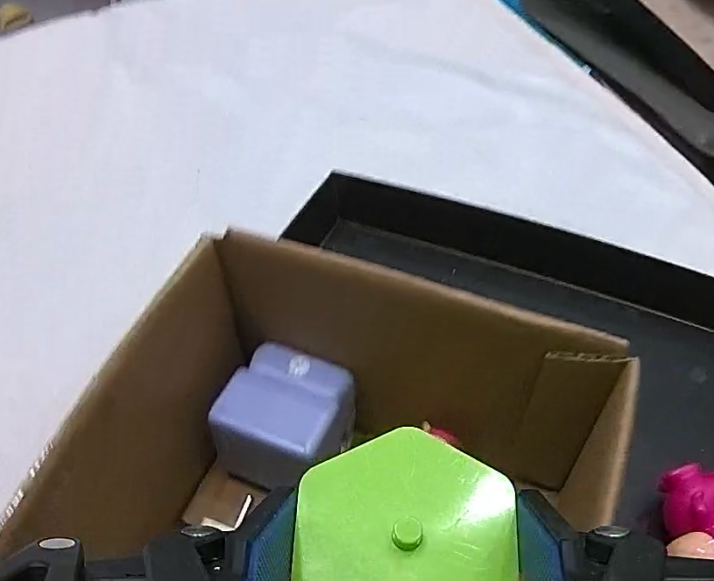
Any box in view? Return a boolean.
true
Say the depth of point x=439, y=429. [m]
Looks like 0.237 m.
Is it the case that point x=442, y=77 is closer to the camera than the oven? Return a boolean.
No oven in view, so I can't say.
